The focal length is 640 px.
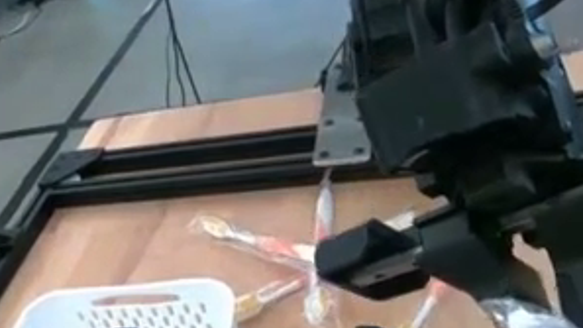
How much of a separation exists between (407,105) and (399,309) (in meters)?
0.240

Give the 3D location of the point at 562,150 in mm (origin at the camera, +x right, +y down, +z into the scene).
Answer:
(96, -4, 252)

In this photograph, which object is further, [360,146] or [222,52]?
[222,52]

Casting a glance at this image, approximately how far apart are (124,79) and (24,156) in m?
0.627

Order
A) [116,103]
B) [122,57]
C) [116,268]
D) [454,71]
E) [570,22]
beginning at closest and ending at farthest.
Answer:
[454,71] < [116,268] < [570,22] < [116,103] < [122,57]

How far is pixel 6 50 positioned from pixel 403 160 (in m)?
3.934

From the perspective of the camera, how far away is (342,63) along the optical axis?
70.0cm

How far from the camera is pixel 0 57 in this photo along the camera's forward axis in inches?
141.69

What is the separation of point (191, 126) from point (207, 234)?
7.59 inches

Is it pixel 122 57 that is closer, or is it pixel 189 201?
pixel 189 201

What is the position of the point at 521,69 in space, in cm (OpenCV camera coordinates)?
(7.3, -3.0, 22.7)

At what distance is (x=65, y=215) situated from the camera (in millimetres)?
618

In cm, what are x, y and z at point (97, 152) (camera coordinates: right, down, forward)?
(-21.3, -1.4, 67.8)

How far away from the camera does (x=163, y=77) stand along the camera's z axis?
9.408 ft

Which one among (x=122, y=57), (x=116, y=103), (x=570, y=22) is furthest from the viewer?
(x=122, y=57)

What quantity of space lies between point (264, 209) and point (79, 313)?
20.9 cm

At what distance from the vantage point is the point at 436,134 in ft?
0.763

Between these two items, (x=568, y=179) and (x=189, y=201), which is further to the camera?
(x=189, y=201)

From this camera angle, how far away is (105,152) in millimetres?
678

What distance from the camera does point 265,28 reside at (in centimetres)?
302.2

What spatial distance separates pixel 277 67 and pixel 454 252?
245.9 cm

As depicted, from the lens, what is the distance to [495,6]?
0.241 meters

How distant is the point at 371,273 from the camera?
302mm
